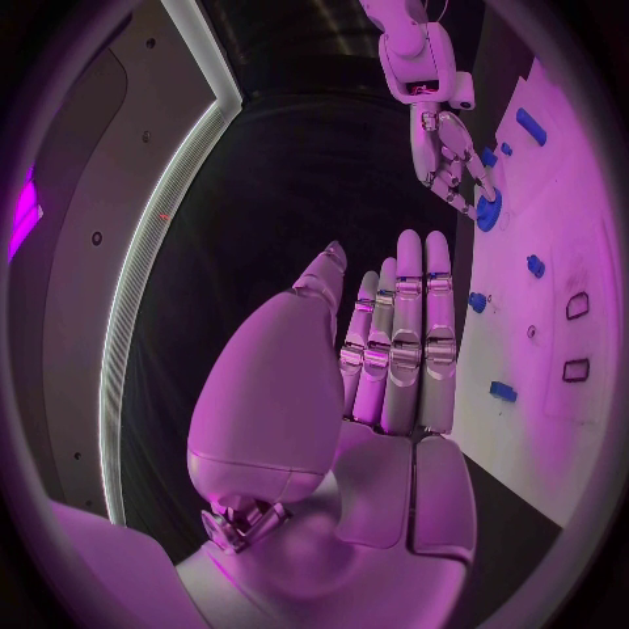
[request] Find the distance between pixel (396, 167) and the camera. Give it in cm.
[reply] 57.3 centimetres.
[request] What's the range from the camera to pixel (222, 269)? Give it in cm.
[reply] 71.5 centimetres.
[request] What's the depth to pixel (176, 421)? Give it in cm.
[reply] 63.6 centimetres.
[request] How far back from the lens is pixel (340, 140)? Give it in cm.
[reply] 67.7 centimetres.
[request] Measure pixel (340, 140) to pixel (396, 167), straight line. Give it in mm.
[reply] 291 millimetres.
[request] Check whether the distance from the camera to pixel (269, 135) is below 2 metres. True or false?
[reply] True.
